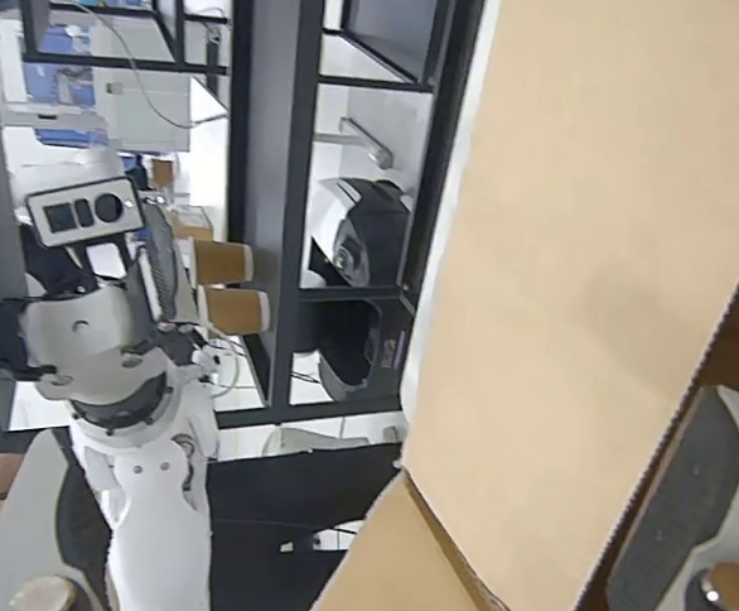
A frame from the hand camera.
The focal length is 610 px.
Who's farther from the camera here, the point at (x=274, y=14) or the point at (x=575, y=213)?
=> The point at (x=274, y=14).
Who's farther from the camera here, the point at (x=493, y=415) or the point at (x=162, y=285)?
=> The point at (x=162, y=285).
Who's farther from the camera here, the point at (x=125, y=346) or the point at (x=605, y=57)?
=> The point at (x=125, y=346).
